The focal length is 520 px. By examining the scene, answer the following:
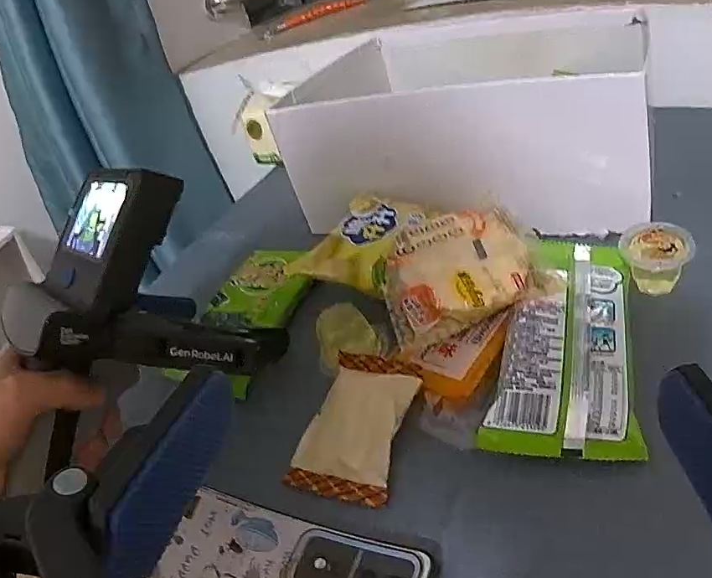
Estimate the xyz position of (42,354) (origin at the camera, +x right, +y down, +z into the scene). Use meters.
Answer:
(-0.153, 0.036, 0.216)

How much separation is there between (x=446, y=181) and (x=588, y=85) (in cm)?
12.5

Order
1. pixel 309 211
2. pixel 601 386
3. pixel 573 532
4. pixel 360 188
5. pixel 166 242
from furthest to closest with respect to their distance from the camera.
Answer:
pixel 166 242 > pixel 309 211 > pixel 360 188 > pixel 601 386 > pixel 573 532

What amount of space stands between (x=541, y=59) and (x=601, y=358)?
341 millimetres

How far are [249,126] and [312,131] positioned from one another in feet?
0.818

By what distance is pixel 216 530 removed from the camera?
0.781ft

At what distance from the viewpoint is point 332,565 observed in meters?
0.208

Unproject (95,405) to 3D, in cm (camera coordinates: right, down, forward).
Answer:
(-13.8, 6.3, 24.2)

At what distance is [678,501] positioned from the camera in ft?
0.593

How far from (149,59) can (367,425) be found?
2.337ft

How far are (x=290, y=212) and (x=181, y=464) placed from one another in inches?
16.91

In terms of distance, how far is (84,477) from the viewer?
0.250ft

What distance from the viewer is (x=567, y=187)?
1.040 ft

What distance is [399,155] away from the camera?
1.179 ft

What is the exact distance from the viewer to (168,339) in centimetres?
26.2

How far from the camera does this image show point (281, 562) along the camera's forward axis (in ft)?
0.708

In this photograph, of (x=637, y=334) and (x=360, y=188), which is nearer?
(x=637, y=334)

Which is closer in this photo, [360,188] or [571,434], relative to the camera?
[571,434]

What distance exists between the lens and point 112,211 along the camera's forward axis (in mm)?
255

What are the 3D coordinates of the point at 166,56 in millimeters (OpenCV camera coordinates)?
(-324, -363, 743)

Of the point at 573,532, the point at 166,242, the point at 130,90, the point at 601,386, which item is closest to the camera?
the point at 573,532

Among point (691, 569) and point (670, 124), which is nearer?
point (691, 569)

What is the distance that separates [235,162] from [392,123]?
0.562 metres
